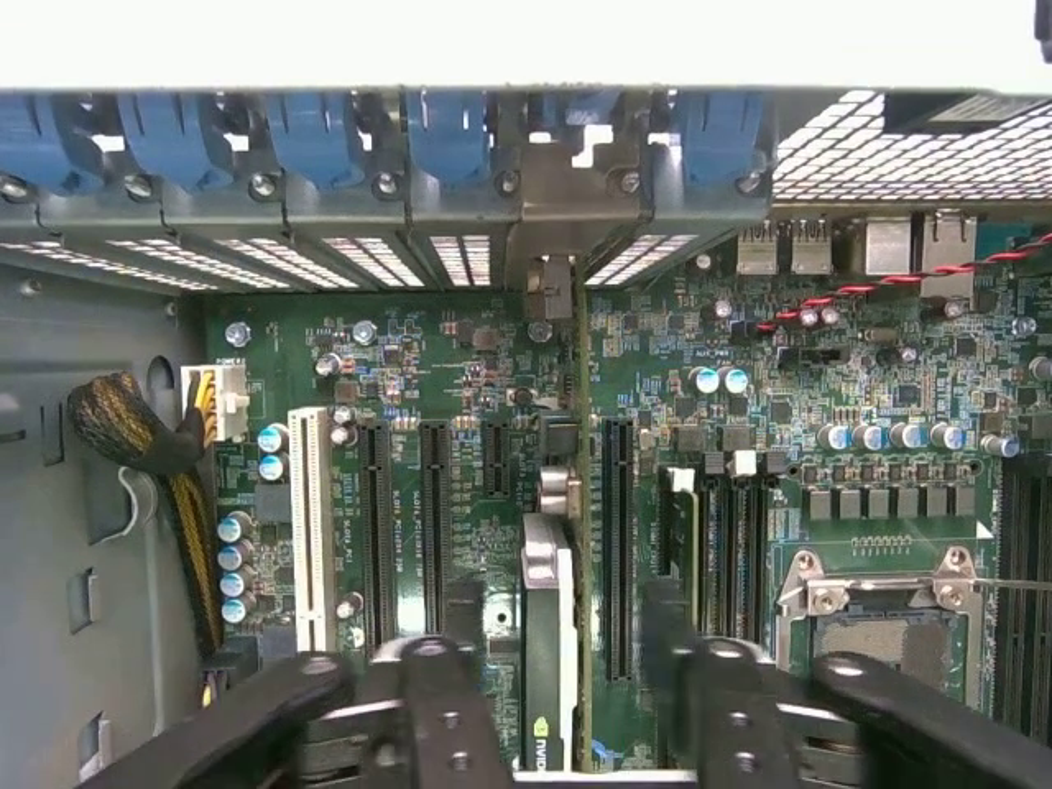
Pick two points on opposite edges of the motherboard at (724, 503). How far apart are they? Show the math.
True size ≈ 27.2 cm
Edge pixels: (220, 535), (1005, 486)
Size in the image = √((1005 − 220)² + (535 − 486)²) = 787 px
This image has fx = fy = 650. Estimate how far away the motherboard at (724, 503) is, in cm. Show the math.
Depth = focal length × true size ÷ size in the image = 650 × 27.2 ÷ 787 = 22.5 cm
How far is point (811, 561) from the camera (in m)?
0.226
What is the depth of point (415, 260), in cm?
15.0
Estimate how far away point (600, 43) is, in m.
0.068
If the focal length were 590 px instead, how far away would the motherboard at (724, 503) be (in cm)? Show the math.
Depth = focal length × true size ÷ size in the image = 590 × 27.2 ÷ 787 = 20.4 cm
